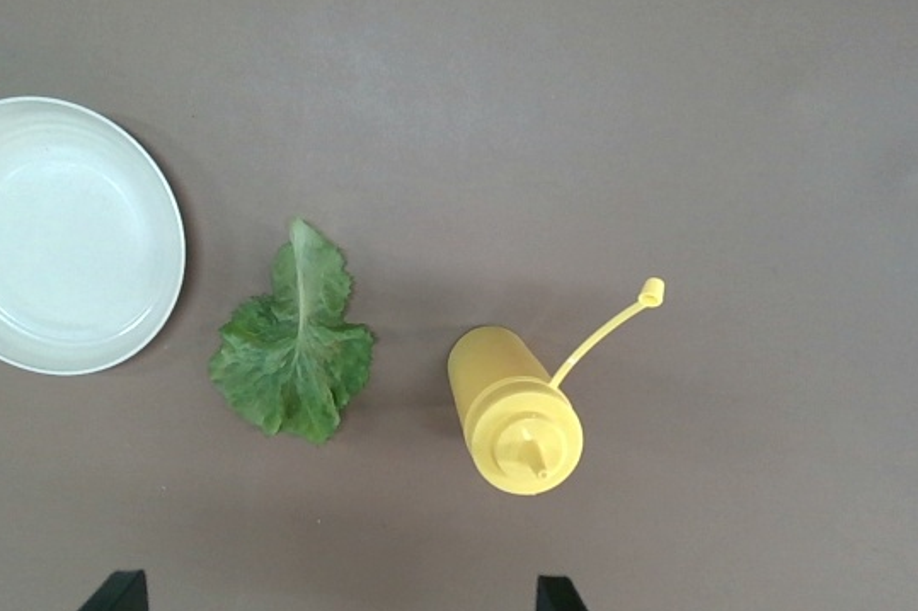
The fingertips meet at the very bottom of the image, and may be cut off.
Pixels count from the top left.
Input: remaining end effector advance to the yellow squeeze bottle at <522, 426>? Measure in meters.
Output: 0.185 meters.
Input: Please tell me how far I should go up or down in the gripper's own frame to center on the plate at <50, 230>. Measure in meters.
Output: 0.112 meters up.
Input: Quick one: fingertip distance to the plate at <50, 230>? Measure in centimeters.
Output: 43.4 centimeters.
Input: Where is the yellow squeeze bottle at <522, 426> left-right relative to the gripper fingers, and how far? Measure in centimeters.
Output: 8.1 centimeters right.
